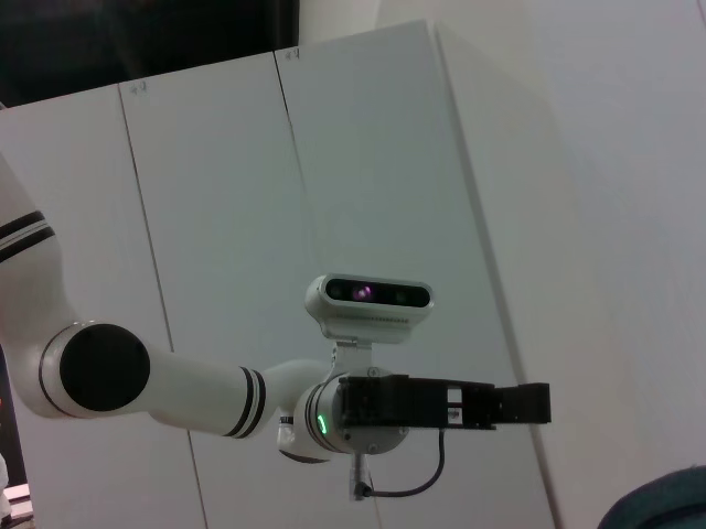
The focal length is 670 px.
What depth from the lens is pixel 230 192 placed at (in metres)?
1.418

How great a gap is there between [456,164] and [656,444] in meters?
0.675

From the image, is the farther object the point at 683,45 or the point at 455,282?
the point at 455,282

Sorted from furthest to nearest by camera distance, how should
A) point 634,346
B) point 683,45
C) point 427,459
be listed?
point 427,459 → point 634,346 → point 683,45

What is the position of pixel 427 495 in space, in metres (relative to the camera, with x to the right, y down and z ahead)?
(0.136, 0.465, 1.363)

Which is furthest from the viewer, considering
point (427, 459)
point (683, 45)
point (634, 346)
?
point (427, 459)

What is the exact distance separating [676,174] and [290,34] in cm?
246.8

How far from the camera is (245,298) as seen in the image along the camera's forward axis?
4.580 ft

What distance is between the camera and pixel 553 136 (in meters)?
1.019

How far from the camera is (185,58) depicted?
364.5 cm

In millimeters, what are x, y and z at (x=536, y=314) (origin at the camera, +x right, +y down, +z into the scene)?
(320, 88, 1217)

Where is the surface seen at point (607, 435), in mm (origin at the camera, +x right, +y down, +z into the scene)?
(395, 272, 1079)

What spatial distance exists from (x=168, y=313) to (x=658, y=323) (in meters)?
0.946

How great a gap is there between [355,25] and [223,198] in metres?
0.807

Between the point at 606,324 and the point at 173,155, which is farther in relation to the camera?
the point at 173,155

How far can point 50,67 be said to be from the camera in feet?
11.835

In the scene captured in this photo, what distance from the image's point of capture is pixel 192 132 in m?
1.437

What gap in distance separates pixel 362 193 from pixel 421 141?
0.165 m

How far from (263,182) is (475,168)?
44.5 centimetres

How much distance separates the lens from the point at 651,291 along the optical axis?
0.878m

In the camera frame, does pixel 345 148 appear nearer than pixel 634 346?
No

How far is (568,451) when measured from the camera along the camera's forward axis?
1.227 meters

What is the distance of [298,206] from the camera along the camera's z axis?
1.408m
